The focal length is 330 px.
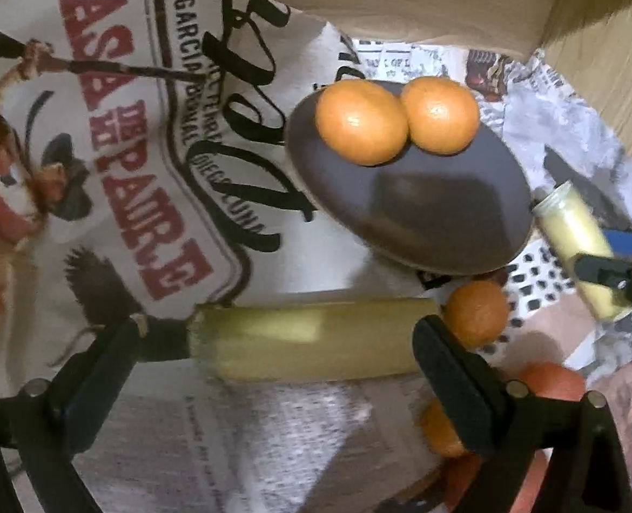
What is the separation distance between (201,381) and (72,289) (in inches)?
3.62

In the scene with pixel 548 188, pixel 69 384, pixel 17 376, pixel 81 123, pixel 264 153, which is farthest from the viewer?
pixel 548 188

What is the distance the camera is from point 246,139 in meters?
0.23

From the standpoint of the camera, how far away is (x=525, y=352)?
169 mm

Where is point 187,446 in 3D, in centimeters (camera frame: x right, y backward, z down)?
(-5.3, -12.1, 8.5)

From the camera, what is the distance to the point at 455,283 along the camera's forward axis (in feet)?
0.63

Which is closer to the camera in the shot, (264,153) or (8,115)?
(8,115)

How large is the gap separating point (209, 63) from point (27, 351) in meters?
0.20

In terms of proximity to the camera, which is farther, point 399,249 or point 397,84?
point 397,84

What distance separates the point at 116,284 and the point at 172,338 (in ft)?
0.15

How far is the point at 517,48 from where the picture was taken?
1.158 feet

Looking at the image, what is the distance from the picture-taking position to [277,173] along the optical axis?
0.21 meters

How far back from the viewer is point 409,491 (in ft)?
0.40

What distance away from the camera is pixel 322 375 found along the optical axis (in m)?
0.14

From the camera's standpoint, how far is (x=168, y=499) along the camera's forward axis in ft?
0.34

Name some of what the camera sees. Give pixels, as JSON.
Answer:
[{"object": "red tomato", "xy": [552, 383]}]

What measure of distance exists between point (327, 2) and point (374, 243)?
0.822ft

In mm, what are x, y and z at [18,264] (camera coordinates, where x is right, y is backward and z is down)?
(-173, -137, 11)
